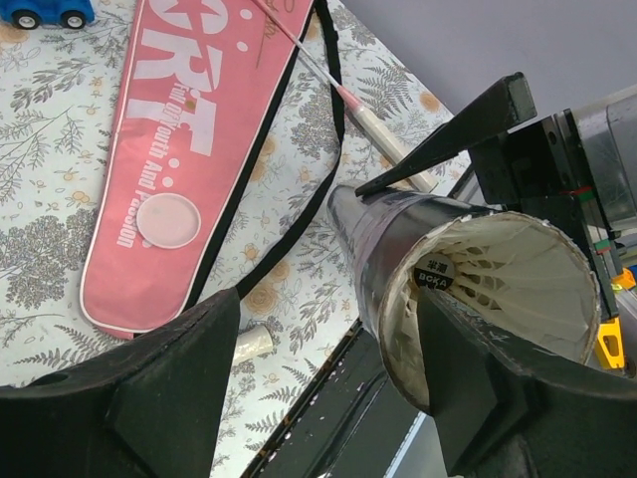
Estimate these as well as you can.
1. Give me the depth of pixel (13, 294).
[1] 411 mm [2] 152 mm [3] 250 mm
[1] 411 mm
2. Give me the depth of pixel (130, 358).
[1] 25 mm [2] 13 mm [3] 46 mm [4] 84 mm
[4] 84 mm
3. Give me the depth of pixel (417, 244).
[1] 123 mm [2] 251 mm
[1] 123 mm
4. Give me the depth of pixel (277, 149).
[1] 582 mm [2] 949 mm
[1] 582 mm
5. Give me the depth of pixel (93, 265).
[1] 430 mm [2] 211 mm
[1] 430 mm
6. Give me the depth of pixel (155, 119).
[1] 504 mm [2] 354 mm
[1] 504 mm
